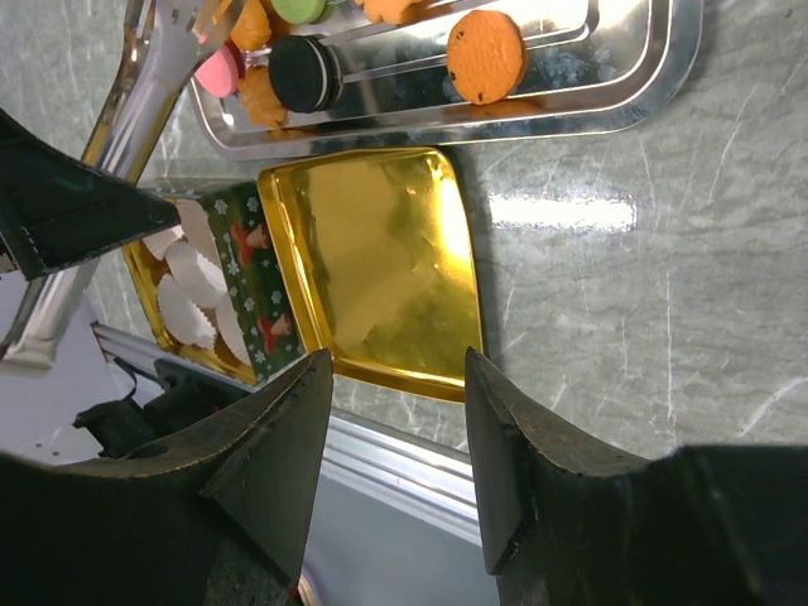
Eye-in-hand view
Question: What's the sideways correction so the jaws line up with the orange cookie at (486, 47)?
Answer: right: 40 millimetres

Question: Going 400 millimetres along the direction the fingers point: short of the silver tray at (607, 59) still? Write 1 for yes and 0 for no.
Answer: 0

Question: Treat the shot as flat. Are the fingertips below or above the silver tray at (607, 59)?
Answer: below

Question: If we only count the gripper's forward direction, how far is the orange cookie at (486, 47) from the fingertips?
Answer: around 169 millimetres

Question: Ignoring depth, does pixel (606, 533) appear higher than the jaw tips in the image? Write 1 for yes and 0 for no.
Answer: 0

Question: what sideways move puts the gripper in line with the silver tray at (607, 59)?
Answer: right: 91 millimetres

